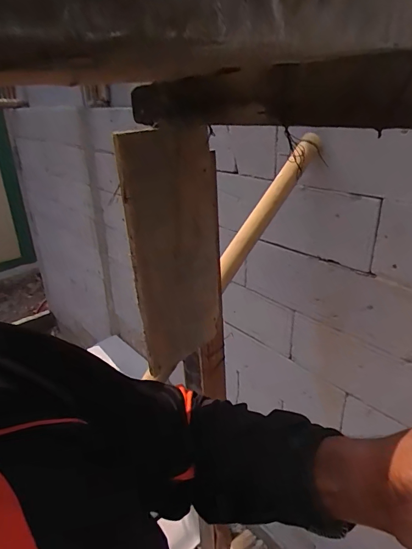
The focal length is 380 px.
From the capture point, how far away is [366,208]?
946mm

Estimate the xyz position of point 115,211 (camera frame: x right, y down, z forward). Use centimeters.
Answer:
(-46.4, -32.4, 192.6)

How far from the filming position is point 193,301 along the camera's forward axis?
694mm

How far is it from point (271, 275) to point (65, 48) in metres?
1.169

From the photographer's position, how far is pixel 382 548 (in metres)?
1.393

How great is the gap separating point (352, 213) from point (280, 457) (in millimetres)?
805

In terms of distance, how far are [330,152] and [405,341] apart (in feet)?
1.715

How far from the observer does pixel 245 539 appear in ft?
5.643

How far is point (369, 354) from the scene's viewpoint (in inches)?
42.45

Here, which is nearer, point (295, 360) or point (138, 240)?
point (138, 240)

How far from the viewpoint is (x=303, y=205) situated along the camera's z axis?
109.4 centimetres

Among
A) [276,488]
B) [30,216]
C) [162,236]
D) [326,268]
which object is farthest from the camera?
[30,216]

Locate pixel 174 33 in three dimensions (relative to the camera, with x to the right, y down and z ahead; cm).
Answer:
(-1.4, -10.6, 16.6)

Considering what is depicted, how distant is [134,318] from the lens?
2.341 metres

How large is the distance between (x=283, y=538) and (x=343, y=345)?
1.122m

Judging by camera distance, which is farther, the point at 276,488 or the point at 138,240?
the point at 138,240

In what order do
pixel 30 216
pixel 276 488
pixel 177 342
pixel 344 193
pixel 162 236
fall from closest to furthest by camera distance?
pixel 276 488 → pixel 162 236 → pixel 177 342 → pixel 344 193 → pixel 30 216

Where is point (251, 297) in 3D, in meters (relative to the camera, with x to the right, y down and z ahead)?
(0.166, 0.086, 1.384)

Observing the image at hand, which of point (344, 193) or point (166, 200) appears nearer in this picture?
point (166, 200)

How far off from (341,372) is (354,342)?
124 mm

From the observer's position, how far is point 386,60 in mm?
335

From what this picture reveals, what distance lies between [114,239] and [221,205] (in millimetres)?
911

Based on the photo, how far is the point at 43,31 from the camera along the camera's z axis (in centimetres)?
13.7
